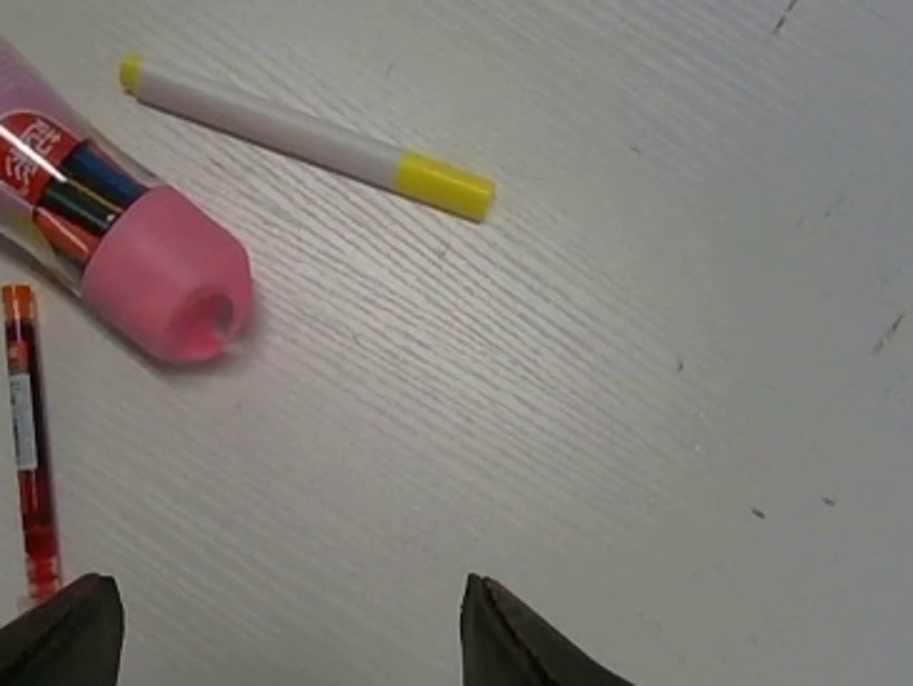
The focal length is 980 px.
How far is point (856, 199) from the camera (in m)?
0.302
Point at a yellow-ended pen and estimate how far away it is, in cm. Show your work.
Pixel: (183, 93)
Edge pixels: (121, 72), (492, 203)
Apparent size = sqrt((492 - 121)**2 + (203 - 72)**2) = 393 px
Actual size ~ 12.3 cm
Distance = focal length * actual size / apparent size = 980 * 12.3 / 393 = 30.7 cm
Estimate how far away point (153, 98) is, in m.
0.308
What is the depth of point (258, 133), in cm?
30.6
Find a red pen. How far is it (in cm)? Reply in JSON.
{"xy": [43, 564], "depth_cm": 30.7}
